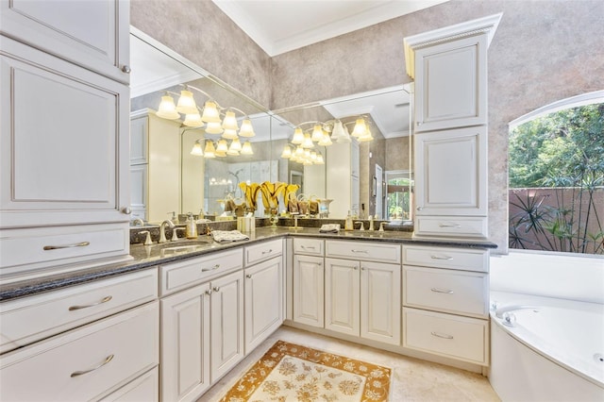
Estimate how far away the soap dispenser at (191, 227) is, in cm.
197.1
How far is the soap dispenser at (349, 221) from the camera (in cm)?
258.2
